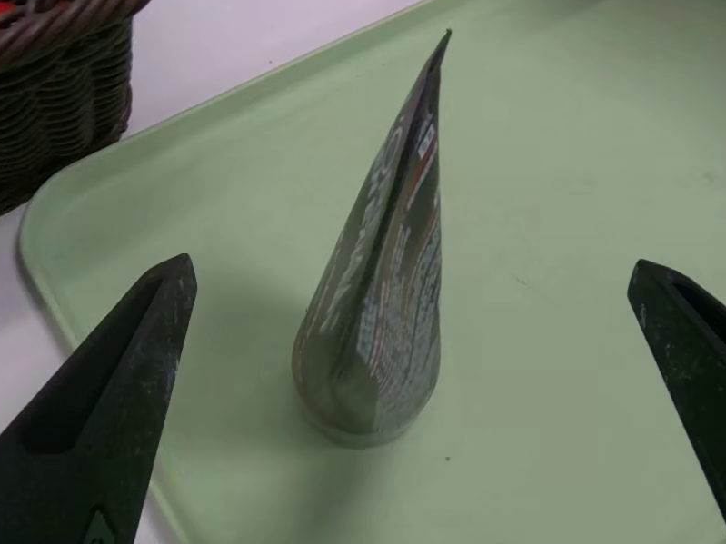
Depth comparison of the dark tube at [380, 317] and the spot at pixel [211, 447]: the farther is the spot at pixel [211, 447].
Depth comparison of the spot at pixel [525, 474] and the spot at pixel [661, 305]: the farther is the spot at pixel [525, 474].
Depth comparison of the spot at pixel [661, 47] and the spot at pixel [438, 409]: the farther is the spot at pixel [661, 47].
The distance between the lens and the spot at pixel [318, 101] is 28 centimeters.
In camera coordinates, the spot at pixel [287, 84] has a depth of 28 centimeters.
